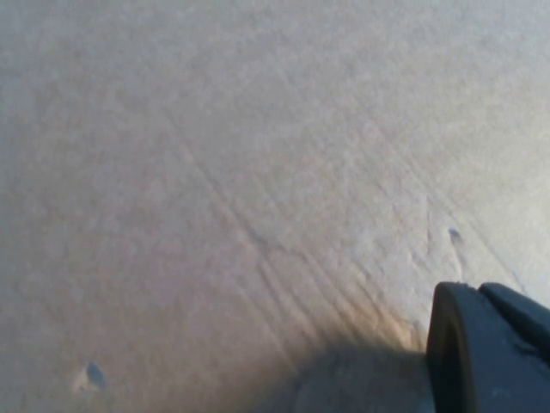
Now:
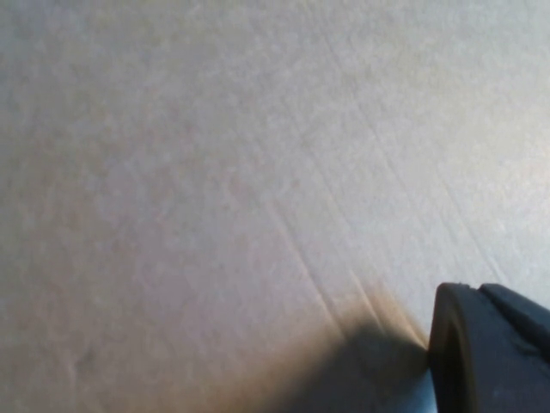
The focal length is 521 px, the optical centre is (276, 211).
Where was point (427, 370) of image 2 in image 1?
on the gripper
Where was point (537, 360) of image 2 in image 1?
on the gripper
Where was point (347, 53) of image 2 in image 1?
hidden
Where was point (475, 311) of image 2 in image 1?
on the gripper
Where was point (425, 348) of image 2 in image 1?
on the gripper
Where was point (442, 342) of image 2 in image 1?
on the gripper
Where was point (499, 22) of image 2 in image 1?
out of view
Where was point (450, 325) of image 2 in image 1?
on the gripper
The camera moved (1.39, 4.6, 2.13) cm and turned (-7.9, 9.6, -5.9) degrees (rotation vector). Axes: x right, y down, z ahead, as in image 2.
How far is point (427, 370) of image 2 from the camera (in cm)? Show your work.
In image 1: it moves with the camera, so can't triangulate
Depth by eye ≈ 11.8 cm
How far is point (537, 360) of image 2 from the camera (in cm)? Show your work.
In image 1: it moves with the camera, so can't triangulate
Depth by eye ≈ 8.3 cm
